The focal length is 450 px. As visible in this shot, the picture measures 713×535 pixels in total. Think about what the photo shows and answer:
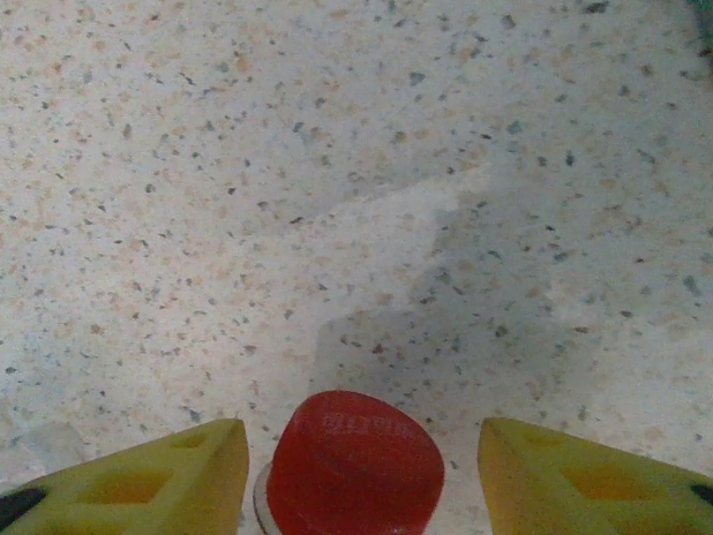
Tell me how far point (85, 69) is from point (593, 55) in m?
0.138

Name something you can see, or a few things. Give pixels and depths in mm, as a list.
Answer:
- red bottle cap (354, 464): 88 mm

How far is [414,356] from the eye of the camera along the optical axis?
11.4 centimetres

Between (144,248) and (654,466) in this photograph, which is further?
(144,248)

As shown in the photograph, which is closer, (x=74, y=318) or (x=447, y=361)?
(x=447, y=361)

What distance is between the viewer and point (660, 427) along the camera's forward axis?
101mm

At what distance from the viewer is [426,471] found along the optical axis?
9.2 cm

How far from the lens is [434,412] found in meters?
0.114

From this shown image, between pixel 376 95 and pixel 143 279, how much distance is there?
0.085 metres

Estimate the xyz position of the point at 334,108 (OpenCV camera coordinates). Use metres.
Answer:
(-0.006, -0.040, 0.115)

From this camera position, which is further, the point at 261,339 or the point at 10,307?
the point at 10,307

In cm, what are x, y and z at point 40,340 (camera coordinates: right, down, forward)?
(-10.3, 2.4, 14.5)

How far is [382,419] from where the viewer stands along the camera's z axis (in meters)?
0.095

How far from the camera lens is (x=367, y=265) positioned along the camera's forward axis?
0.379ft

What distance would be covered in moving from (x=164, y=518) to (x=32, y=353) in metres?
0.122

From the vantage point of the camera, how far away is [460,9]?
0.346ft

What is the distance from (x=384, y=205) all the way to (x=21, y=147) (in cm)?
11.9

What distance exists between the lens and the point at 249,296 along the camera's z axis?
12.5 cm
